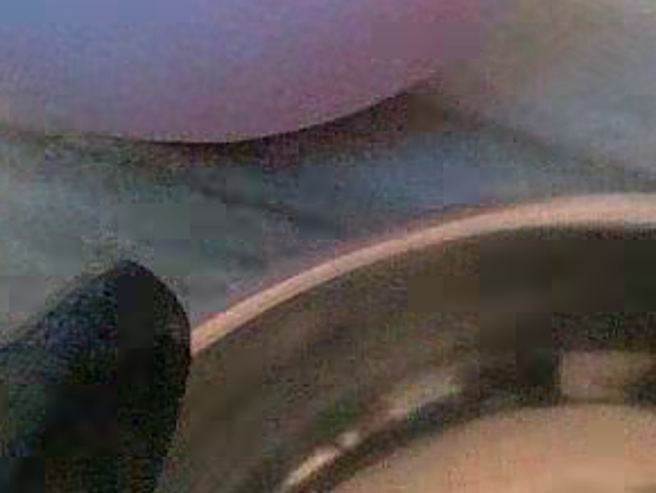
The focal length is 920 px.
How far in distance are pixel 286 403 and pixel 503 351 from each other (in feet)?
0.098

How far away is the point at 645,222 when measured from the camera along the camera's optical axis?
113 millimetres

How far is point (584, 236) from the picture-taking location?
11.5cm

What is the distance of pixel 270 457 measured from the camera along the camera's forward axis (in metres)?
0.115

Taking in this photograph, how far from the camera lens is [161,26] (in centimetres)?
11.7

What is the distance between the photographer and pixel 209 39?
0.396ft

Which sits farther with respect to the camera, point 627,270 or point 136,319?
point 627,270

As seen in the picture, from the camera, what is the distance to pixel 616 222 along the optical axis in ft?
0.374

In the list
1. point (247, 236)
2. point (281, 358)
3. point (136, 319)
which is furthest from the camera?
point (247, 236)

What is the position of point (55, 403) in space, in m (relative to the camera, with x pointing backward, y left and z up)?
(-0.071, 0.020, -0.012)

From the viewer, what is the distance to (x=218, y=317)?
110 millimetres

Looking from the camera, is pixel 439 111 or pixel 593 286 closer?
pixel 593 286

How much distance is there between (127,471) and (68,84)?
0.063 metres

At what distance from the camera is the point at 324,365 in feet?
0.388

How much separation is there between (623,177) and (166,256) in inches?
3.12

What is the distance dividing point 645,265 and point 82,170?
3.77 inches

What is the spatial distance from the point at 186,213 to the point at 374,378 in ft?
0.161

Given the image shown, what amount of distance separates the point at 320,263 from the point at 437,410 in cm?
2.6

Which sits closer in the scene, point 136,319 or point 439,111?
point 136,319

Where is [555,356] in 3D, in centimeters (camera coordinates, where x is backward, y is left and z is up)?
(-12.1, -3.1, -1.5)

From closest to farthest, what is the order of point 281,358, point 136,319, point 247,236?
point 136,319
point 281,358
point 247,236

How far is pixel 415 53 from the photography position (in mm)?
147

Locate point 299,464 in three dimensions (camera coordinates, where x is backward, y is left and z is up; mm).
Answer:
(-117, 3, -28)
